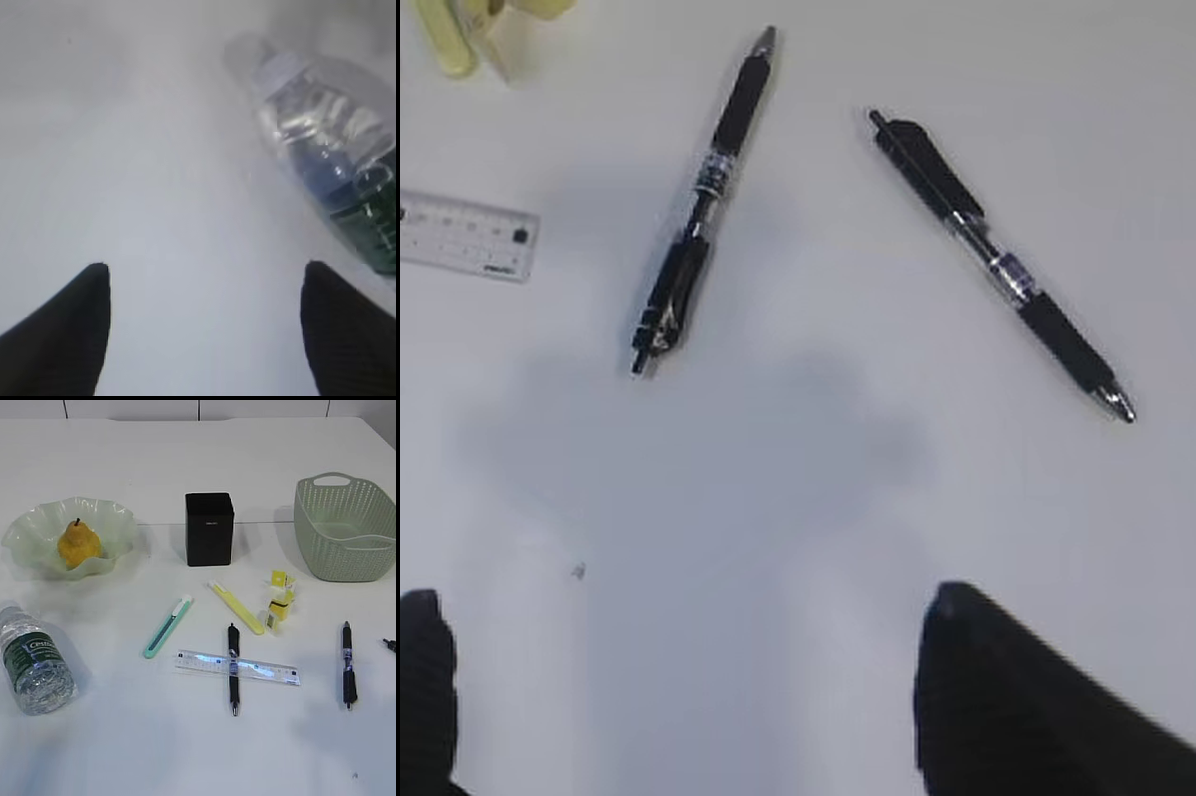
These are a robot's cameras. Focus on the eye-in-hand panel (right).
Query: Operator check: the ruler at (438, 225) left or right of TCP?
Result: left
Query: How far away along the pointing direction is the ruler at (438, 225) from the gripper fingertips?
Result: approx. 10.8 in
